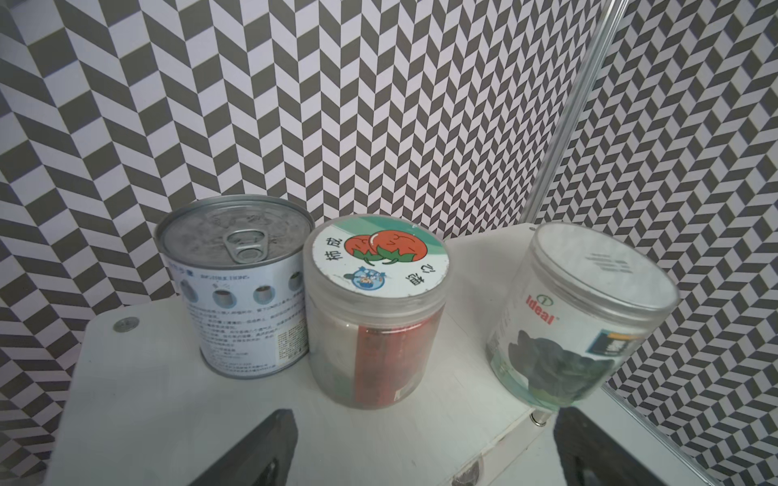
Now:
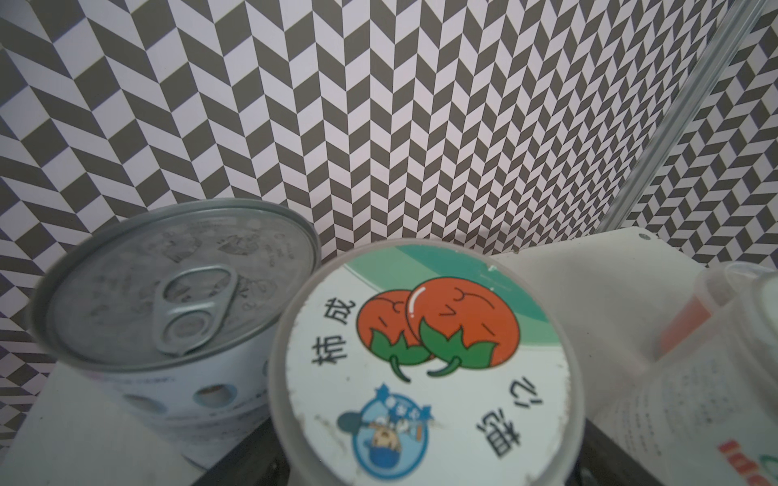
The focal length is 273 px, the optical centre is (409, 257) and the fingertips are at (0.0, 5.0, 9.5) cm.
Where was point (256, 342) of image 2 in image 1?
[290, 260]
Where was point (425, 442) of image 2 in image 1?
[383, 281]
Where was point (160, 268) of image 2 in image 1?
[218, 230]
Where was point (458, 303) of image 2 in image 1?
[396, 240]
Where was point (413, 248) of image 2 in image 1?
[370, 218]
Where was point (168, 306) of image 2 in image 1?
[234, 245]
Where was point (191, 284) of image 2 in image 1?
[241, 237]
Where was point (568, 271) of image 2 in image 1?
[481, 250]
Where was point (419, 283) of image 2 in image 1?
[375, 232]
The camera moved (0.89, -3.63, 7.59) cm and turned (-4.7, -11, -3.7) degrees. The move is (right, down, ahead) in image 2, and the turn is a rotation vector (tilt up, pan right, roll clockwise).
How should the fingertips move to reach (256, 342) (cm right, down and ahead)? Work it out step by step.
Same point in image 1: (290, 260)
Lens distortion: small
Corrected for the turn = (290, 260) rotated by (4.7, 11, 3.7) degrees = (349, 232)
Parallax in y = 232 - 342 = -110 px
Pixels from centre = 232 - 257 = -25 px
Depth = (focal length * move down - pixels from centre * move ahead) / parallax = (273 * (-3.63) - (-25) * 7.59) / (-110) = (-990.99 - (-189.75)) / (-110) = -801.24 / (-110) = 7.3 cm
Right of the camera ~ -4.1 cm
Down from the camera ~ 2.1 cm
Offset = (right, down, depth) - fingertips = (-4.1, 2.1, 7.3) - (0.0, 5.0, 9.5) = (-4.1, -2.9, -2.2) cm
Between the fingers? no
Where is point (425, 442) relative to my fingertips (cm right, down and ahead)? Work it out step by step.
Same point in image 1: (383, 281)
Lens distortion: small
Corrected for the turn = (383, 281) rotated by (4.7, 11, 3.7) degrees = (435, 258)
Parallax in y = 258 - 442 = -184 px
Pixels from centre = 258 - 257 = 1 px
Depth = (focal length * move down - pixels from centre * move ahead) / parallax = (273 * (-3.63) - 1 * 7.59) / (-184) = (-990.99 - 7.59) / (-184) = -998.58 / (-184) = 5.4 cm
Right of the camera ~ 0.3 cm
Down from the camera ~ 3.4 cm
Offset = (right, down, depth) - fingertips = (0.3, 3.4, 5.4) - (0.0, 5.0, 9.5) = (0.3, -1.6, -4.1) cm
Between the fingers? no
